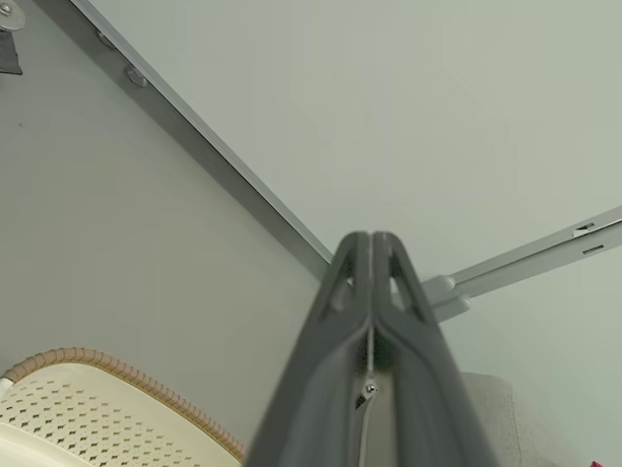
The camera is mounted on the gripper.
In this image, which is closer: the surface at x=576, y=145 or the surface at x=312, y=232? Answer: the surface at x=576, y=145
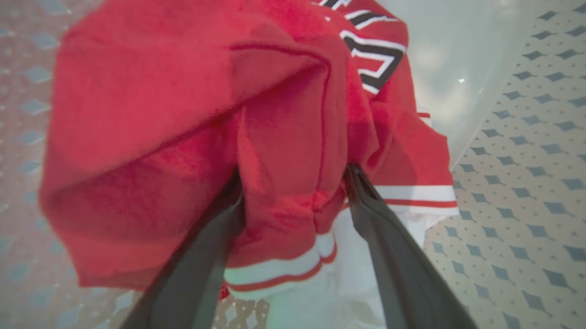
In this image, which is closer: the surface at x=362, y=183 or the surface at x=455, y=125? Answer: the surface at x=362, y=183
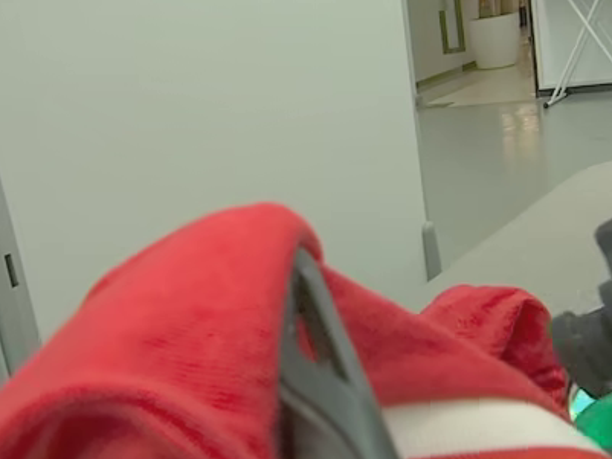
In this image, which is closer: the surface at x=536, y=69 or the surface at x=334, y=131? Answer: the surface at x=334, y=131
